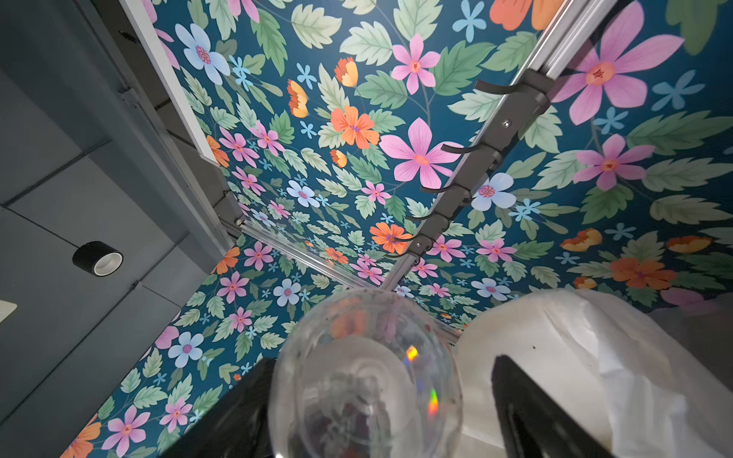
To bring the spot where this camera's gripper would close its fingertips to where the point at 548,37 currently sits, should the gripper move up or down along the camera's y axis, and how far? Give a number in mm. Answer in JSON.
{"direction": "up", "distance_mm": 202}

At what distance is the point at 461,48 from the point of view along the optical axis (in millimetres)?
286

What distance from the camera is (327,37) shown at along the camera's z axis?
33.5 centimetres

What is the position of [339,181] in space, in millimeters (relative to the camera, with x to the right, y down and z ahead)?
(-81, -82, 541)

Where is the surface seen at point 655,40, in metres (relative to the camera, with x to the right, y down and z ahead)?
(0.240, -0.148, 0.221)

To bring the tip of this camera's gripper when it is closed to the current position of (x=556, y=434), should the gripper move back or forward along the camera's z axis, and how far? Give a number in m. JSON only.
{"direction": "back", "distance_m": 0.034}

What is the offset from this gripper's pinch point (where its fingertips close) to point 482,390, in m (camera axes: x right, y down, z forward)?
(0.140, 0.161, 0.252)

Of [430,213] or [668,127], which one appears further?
[430,213]

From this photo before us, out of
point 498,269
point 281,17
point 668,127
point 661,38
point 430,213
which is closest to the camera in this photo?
point 661,38

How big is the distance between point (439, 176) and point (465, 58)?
0.169 metres

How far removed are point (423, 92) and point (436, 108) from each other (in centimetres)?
2.7

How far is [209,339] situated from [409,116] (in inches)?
33.21

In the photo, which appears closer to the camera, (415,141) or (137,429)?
(415,141)

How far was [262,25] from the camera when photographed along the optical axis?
1.167 ft

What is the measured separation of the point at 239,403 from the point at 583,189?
42.7 centimetres

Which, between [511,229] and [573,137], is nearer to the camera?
[573,137]

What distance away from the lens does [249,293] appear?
86.1 cm

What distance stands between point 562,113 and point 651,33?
8.5 cm

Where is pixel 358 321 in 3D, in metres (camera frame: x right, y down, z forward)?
(-0.007, 0.033, 0.093)

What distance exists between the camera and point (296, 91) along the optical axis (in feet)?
1.366

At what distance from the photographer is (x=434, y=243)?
566 millimetres

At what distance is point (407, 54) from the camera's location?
1.028 feet

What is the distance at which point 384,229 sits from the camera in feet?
1.962

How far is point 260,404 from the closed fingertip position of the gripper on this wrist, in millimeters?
43

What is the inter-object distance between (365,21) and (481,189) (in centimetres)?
27.2

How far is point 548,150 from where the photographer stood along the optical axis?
12.84 inches

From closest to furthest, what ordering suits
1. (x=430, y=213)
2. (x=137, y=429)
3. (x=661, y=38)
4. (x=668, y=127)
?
(x=661, y=38) → (x=668, y=127) → (x=430, y=213) → (x=137, y=429)
